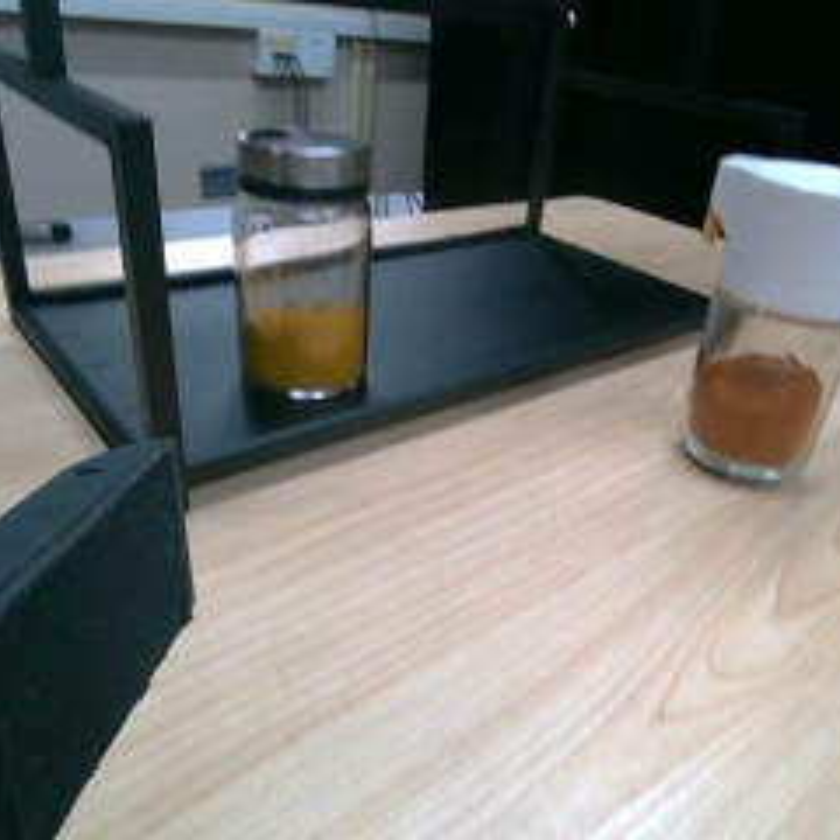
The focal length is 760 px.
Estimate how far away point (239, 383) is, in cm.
39.8
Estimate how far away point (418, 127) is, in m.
1.97
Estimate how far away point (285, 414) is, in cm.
37.5
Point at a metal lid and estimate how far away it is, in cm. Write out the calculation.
Location: (302, 162)
Edge pixels: (239, 162), (369, 162)
Apparent size = 369 − 239 = 130 px
Physical size ≈ 5.8 cm
Depth = focal length × physical size / apparent size = 760 × 5.8 / 130 = 33.9 cm
